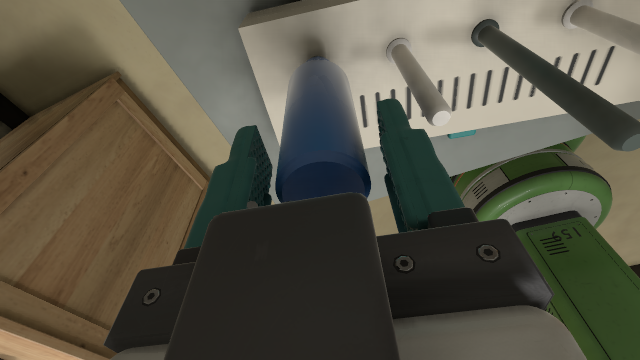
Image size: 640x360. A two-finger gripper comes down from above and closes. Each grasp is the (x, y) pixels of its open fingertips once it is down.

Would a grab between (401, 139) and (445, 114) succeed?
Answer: No

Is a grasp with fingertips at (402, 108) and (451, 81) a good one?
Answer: Yes

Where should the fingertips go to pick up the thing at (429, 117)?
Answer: [[376, 114], [474, 59]]

